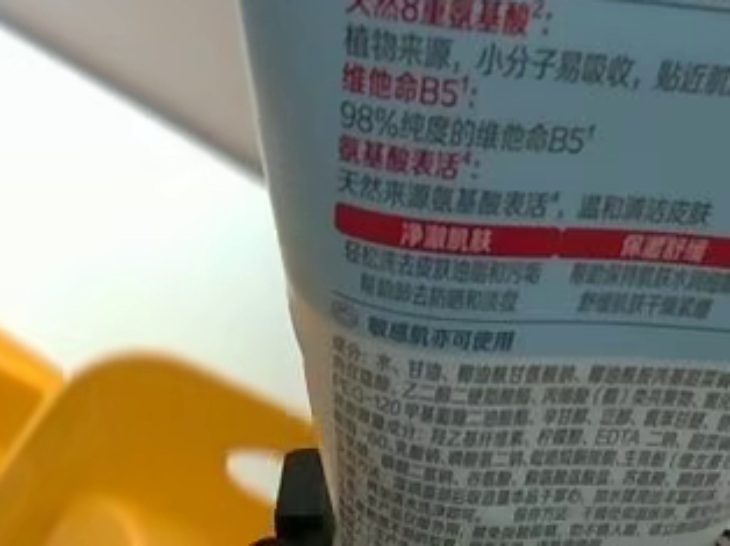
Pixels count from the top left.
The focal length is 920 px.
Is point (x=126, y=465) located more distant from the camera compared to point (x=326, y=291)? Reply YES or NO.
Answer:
YES
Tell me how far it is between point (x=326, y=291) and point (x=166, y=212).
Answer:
383mm
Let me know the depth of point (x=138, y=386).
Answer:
305mm
